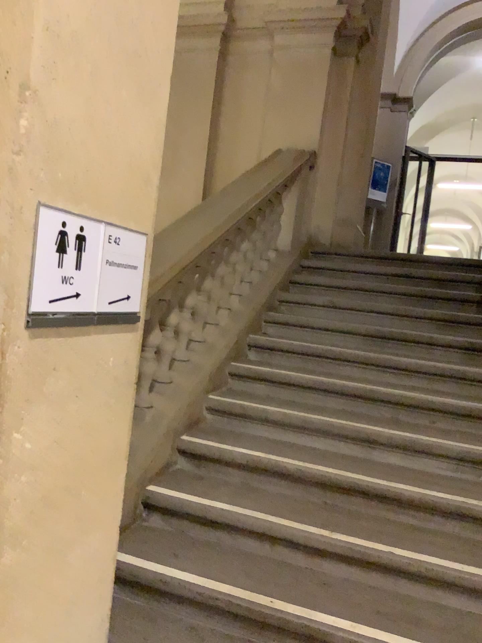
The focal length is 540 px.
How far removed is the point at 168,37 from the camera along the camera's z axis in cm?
141

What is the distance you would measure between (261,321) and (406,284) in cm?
124

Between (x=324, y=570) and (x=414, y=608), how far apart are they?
353 mm

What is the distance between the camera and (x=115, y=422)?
144 cm

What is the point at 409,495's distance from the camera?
7.82 ft

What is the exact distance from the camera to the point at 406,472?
2.52 meters

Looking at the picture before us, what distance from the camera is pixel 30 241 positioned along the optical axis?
103cm

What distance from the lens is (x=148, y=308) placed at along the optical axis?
2.60 m

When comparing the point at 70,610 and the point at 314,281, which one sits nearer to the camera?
the point at 70,610

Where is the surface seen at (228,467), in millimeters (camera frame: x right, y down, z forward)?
(-67, 723, 2639)

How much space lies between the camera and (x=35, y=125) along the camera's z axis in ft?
3.33

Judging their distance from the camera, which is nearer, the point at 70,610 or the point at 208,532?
the point at 70,610

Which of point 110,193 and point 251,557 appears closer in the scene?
point 110,193

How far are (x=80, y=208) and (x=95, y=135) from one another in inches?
6.7

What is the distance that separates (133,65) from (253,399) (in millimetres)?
2097

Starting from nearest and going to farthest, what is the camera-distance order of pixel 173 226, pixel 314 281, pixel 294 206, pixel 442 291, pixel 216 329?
1. pixel 173 226
2. pixel 216 329
3. pixel 442 291
4. pixel 314 281
5. pixel 294 206

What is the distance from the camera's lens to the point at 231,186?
148 inches

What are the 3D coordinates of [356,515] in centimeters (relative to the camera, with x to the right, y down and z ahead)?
(50, 85, 233)

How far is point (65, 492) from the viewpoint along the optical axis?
125 cm

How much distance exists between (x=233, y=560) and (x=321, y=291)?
2539 mm

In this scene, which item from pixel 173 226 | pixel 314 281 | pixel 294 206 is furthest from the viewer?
pixel 294 206

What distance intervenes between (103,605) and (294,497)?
113 centimetres

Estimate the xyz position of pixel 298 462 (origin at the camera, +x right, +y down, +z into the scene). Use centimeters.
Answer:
(27, 68, 255)
